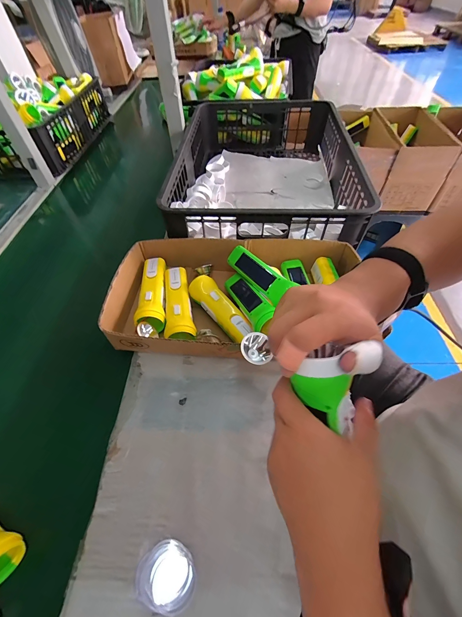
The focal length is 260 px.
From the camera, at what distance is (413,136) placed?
1.149 m

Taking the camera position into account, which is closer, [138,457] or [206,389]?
[138,457]

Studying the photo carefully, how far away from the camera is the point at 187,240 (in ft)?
1.675

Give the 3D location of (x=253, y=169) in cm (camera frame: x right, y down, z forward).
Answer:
(6.6, -41.7, 82.3)

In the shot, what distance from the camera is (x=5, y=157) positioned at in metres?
0.798

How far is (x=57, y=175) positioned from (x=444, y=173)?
1294 millimetres

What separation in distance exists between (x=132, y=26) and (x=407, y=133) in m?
1.911

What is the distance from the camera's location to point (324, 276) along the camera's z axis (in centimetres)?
47.5

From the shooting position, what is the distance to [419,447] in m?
0.260

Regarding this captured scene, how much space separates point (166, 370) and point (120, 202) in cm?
137.4

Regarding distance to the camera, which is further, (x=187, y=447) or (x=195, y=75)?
(x=195, y=75)

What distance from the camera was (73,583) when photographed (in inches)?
10.48

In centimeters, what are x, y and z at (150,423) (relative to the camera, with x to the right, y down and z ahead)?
(-11.6, 16.6, 36.2)

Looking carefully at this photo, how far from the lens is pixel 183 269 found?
51.0cm

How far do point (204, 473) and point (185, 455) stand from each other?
3.3 centimetres

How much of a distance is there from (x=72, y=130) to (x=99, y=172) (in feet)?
0.579

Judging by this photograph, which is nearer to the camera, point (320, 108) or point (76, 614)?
point (76, 614)

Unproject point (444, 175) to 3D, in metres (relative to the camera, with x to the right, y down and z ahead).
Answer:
(0.750, -0.460, 0.963)

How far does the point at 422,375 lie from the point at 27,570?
2.240 ft

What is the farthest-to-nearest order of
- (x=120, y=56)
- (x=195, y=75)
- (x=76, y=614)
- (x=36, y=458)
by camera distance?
(x=120, y=56), (x=195, y=75), (x=36, y=458), (x=76, y=614)

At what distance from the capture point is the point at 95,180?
103.3 centimetres

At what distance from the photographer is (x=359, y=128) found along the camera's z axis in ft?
3.862

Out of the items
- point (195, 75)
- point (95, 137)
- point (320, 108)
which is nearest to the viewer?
point (320, 108)
